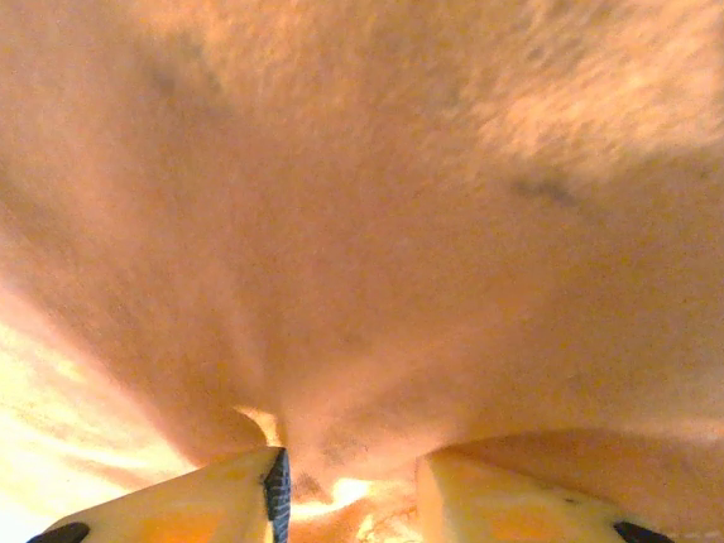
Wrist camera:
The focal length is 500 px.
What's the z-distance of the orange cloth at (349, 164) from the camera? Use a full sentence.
The orange cloth at (349, 164) lies at roughly 5.9 centimetres from the camera.
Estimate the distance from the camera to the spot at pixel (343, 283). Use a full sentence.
The estimated depth of the spot at pixel (343, 283) from the camera is 7.1 centimetres.
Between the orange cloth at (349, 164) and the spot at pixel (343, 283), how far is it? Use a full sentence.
The spot at pixel (343, 283) and the orange cloth at (349, 164) sit about 1.8 centimetres from each other.
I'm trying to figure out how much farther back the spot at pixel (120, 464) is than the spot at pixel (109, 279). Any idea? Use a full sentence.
Seen from the camera, the spot at pixel (120, 464) lies further off than the spot at pixel (109, 279) by about 4.0 centimetres.
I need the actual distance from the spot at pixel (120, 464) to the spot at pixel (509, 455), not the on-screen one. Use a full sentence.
The spot at pixel (120, 464) and the spot at pixel (509, 455) sit about 9.5 centimetres from each other.
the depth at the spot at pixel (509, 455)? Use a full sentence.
Measured from the camera, the spot at pixel (509, 455) is 8.4 centimetres away.
